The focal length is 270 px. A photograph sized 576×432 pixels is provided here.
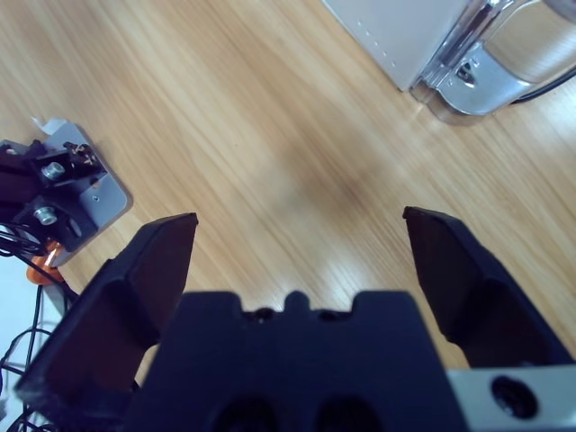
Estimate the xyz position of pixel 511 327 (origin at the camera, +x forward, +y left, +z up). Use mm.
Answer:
(70, -57, -26)

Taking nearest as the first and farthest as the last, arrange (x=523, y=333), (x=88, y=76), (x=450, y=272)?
(x=523, y=333)
(x=450, y=272)
(x=88, y=76)

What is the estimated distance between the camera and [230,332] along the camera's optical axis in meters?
0.053

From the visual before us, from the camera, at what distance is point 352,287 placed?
0.253 metres

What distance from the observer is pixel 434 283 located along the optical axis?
101 millimetres

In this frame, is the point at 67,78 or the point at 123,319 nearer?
the point at 123,319

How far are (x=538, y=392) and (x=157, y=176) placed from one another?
296 millimetres

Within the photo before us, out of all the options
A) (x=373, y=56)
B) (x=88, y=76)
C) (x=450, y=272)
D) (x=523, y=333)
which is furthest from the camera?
(x=88, y=76)

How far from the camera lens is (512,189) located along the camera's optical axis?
24.6cm

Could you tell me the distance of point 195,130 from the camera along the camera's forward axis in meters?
0.265

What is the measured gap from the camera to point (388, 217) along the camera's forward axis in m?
0.252

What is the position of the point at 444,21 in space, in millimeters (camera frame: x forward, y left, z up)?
(164, -93, 130)

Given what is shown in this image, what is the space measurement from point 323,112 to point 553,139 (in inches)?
8.57

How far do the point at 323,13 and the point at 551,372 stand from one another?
32.0 cm

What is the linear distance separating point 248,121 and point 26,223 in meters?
0.217

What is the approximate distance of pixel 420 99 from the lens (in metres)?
0.248

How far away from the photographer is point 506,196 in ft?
0.808

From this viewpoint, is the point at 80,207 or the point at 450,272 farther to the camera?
the point at 80,207

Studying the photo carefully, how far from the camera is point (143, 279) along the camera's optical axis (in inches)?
3.21

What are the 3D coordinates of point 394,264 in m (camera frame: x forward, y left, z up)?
(0.251, -0.093, -0.033)

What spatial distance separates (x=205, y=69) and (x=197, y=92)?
0.94 inches

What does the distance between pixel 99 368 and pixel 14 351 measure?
1.133 ft

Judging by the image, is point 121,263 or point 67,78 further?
point 67,78
